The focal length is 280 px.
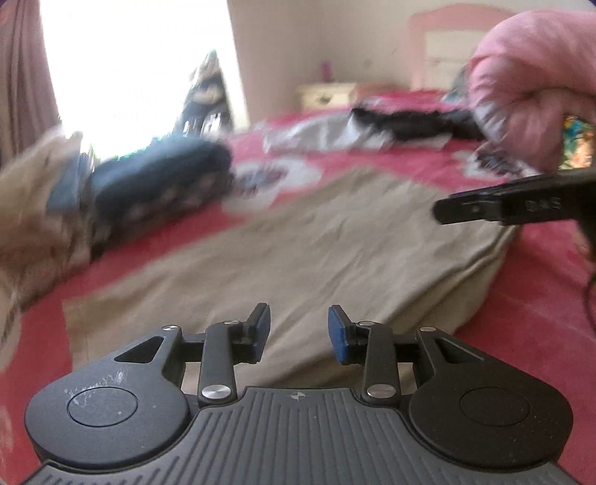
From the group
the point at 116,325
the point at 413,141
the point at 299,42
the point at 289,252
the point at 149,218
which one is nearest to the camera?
the point at 116,325

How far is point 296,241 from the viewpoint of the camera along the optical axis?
11.14 inches

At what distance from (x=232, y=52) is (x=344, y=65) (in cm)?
82.9

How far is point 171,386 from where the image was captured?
0.195 feet

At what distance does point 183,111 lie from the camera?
6.471ft

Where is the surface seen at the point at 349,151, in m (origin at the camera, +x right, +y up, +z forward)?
(0.106, 0.202, 0.567)

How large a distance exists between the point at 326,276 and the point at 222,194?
0.304 m

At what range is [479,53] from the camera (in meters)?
0.387

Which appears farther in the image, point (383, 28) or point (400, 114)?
point (383, 28)

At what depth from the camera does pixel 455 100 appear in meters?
0.999

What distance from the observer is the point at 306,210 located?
32.9 centimetres

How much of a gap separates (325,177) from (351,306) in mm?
320

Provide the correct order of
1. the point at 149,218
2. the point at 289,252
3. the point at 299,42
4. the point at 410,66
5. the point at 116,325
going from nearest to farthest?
the point at 116,325 → the point at 289,252 → the point at 149,218 → the point at 410,66 → the point at 299,42

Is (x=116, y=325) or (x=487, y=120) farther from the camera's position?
(x=487, y=120)

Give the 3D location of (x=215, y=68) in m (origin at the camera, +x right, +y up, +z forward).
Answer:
(-0.667, 1.396, 1.798)

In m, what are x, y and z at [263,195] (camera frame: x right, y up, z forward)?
(-0.061, 0.082, 0.450)

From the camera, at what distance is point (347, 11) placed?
145.2 cm

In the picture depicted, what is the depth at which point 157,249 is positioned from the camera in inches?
14.26

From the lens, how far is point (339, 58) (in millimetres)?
1754

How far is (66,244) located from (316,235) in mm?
386

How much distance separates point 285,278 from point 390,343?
0.160m

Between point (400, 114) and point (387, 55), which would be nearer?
point (400, 114)

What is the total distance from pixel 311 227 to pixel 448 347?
0.229 m
